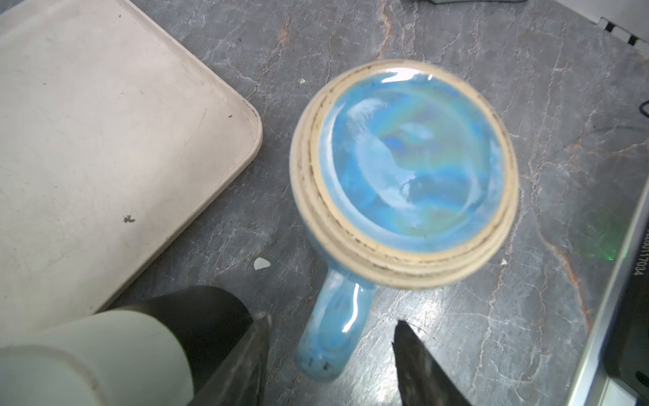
sensor-to-spot at pixel (160, 73) distance = 8.4 inches
the spot at pixel (519, 379) distance to camera = 6.4 inches
measured depth of the spot at pixel (527, 178) = 8.1 inches
